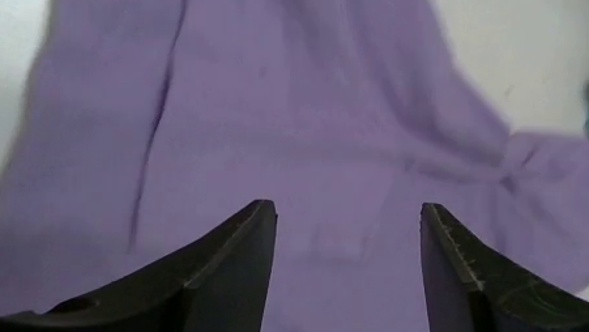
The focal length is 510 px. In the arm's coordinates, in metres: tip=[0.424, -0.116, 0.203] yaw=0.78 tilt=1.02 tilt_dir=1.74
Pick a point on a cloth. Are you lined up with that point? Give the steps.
Cloth: at (233, 59)
Where the gripper would land if lowered vertically: (125, 158)
Offset right in the image: about 0.068 m
Offset up in the image: about 0.058 m
Image right, in the arm's axes = (cos(yaw), sin(yaw)) = (cos(0.78), sin(0.78)) = (0.711, 0.703)
Image up, in the arm's axes = (-sin(yaw), cos(yaw)) = (-0.703, 0.711)
Move = offset right * image right + offset up * image up = 0.068 * (0.711, 0.703) + 0.058 * (-0.703, 0.711) = (0.008, 0.089) m
New position = tip + move = (0.424, -0.116) + (0.008, 0.089) = (0.432, -0.027) m
Length of the move = sqrt(0.008^2 + 0.089^2) = 0.089 m
Lined up (within 0.02 m)? 0.089 >= 0.02, so no
